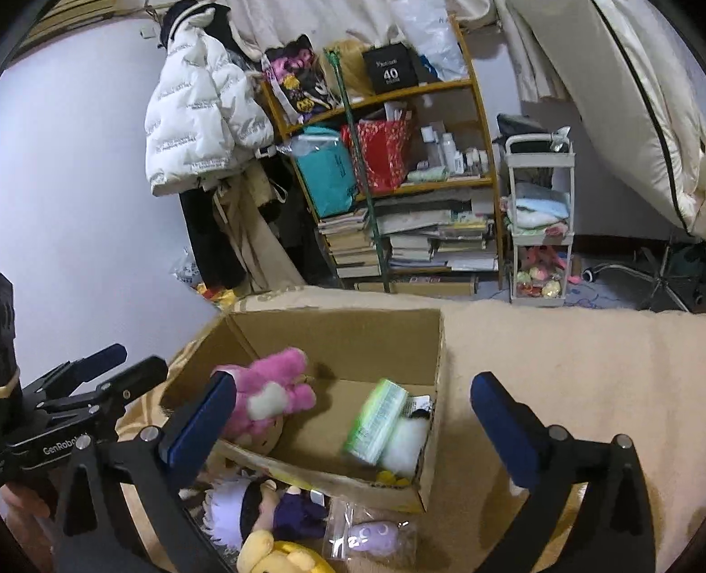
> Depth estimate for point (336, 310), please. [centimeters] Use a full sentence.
The camera is separated from point (336, 310) by 25.2 cm.
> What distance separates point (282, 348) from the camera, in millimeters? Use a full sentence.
Point (282, 348) has a depth from the camera of 315 mm.
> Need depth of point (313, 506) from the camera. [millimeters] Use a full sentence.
The distance between the lens and point (313, 506) is 188 mm.
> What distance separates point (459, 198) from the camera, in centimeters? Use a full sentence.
Seen from the camera, point (459, 198) lies at a depth of 90.1 cm.
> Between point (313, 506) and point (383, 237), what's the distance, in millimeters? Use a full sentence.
The real-world distance between point (313, 506) and point (383, 237) is approximately 943 mm.
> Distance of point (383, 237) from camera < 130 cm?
yes
